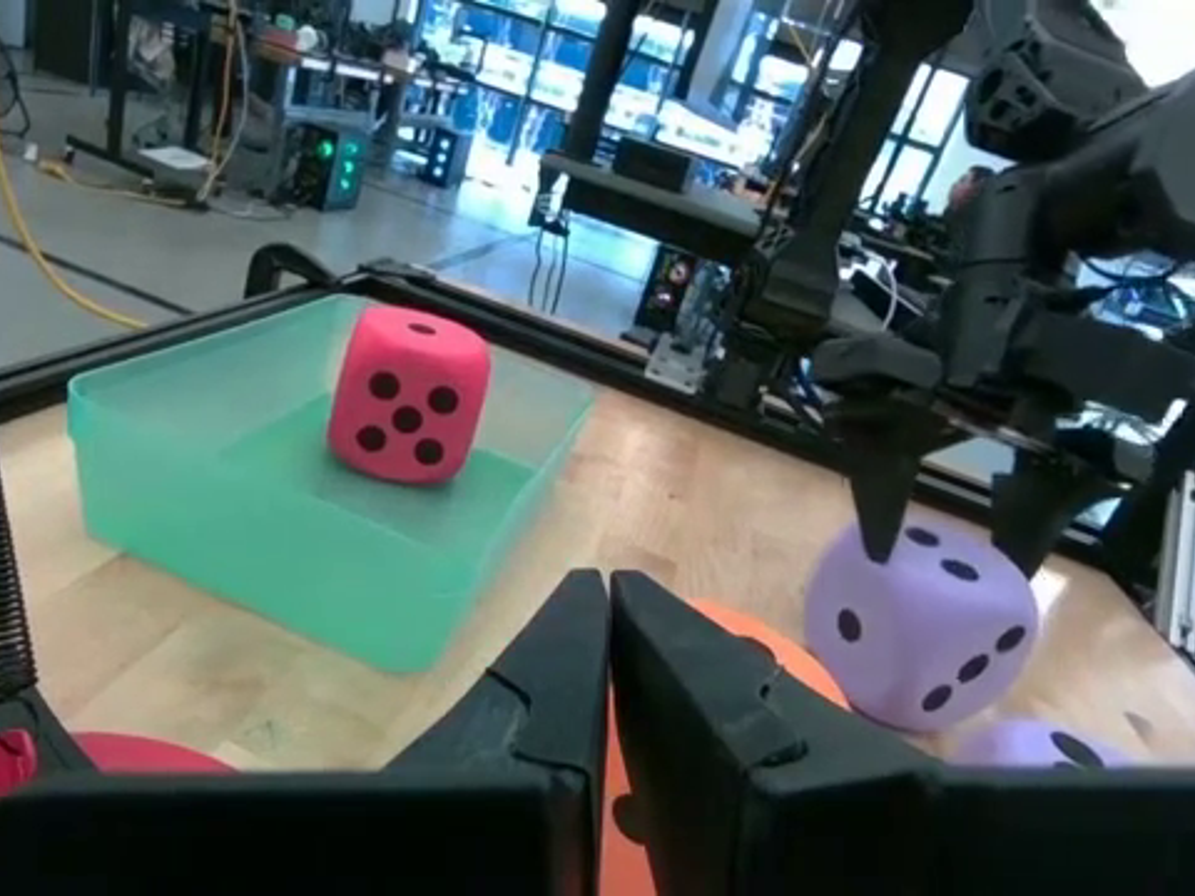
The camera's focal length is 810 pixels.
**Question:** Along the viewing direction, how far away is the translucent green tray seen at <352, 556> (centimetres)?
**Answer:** Around 30.9cm.

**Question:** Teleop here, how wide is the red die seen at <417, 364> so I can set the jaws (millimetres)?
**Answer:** Around 78mm.

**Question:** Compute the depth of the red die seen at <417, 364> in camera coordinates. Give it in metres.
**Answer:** Around 0.436m.

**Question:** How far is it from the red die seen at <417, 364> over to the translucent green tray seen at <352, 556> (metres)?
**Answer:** Around 0.154m.

